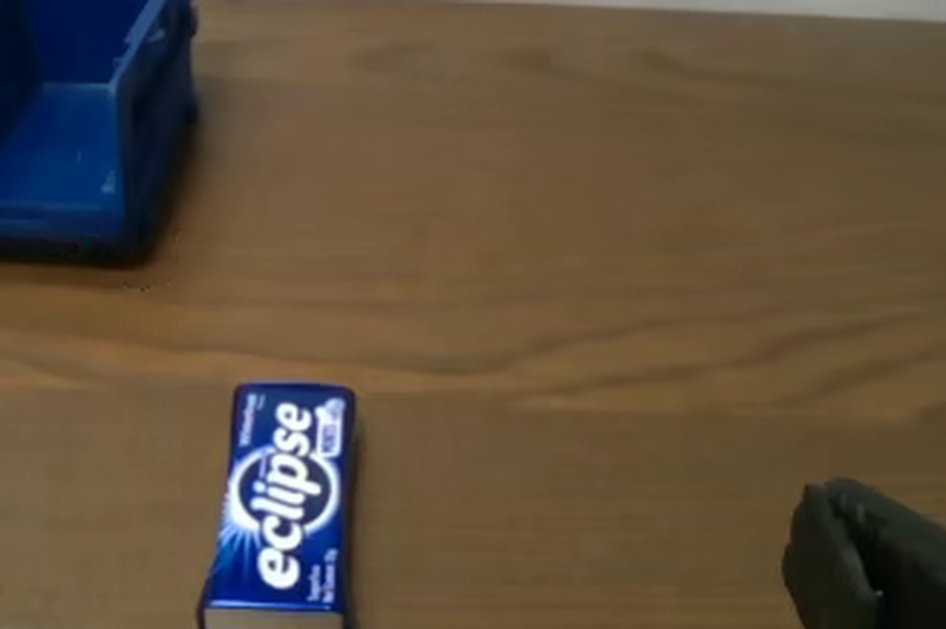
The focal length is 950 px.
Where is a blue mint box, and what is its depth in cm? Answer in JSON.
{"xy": [272, 601], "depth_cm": 24.1}
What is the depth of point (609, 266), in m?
0.391
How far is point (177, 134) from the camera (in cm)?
42.9
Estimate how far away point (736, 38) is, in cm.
57.4
